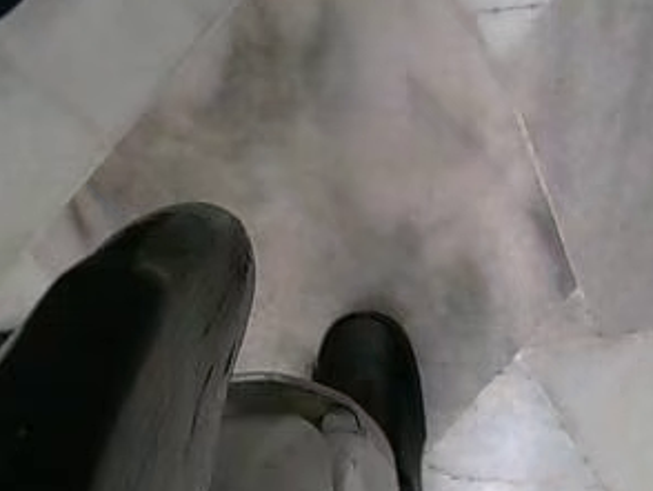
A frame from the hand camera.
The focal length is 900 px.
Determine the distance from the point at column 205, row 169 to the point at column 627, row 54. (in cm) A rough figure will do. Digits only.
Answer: 31
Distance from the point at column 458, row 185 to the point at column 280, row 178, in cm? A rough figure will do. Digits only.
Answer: 13
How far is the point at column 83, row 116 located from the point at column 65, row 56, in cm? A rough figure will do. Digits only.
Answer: 4
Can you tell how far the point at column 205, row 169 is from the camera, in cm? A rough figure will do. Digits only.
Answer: 65
